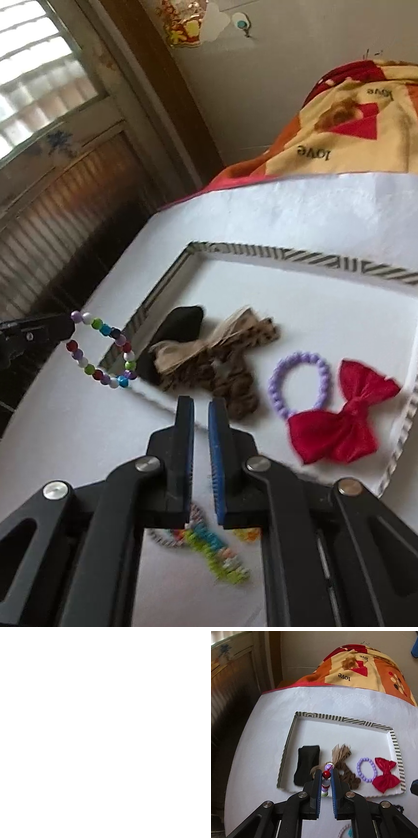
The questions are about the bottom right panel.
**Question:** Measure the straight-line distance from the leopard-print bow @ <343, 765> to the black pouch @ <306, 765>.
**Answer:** Roughly 9 centimeters.

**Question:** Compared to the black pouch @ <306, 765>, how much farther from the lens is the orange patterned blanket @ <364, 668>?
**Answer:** 17 centimeters.

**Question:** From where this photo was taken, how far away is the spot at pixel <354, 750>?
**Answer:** I'd estimate 32 centimeters.

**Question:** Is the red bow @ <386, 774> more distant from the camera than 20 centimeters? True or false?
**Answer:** true

